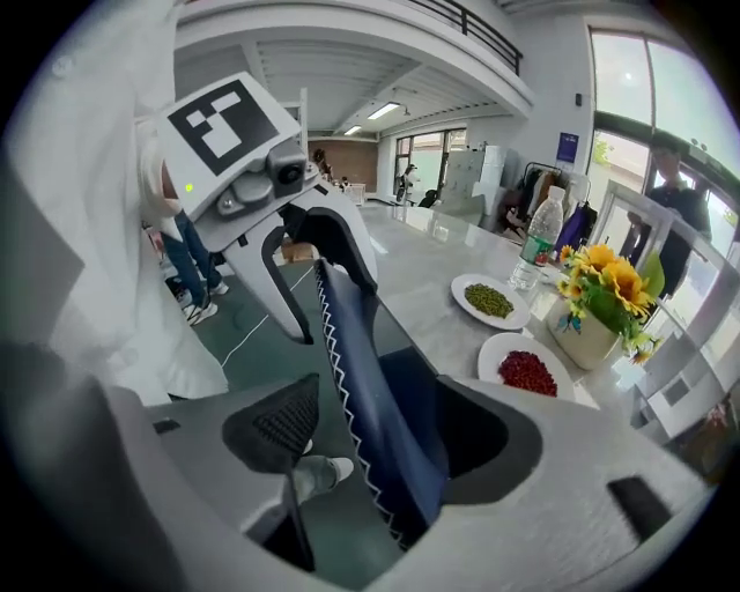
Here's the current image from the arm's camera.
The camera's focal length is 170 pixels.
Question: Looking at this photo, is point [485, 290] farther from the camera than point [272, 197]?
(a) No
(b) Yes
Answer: (b)

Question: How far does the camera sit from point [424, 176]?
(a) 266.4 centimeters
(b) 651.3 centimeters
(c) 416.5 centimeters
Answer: (c)

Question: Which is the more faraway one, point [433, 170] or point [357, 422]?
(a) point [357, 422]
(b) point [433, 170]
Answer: (b)

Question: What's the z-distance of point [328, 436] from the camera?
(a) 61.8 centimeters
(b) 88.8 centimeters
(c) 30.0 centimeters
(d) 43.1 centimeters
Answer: (a)

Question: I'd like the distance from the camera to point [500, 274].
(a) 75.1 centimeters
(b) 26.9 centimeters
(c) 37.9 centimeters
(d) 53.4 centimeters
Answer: (c)

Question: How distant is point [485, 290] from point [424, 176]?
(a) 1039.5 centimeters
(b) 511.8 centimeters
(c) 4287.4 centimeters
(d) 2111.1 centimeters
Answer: (b)

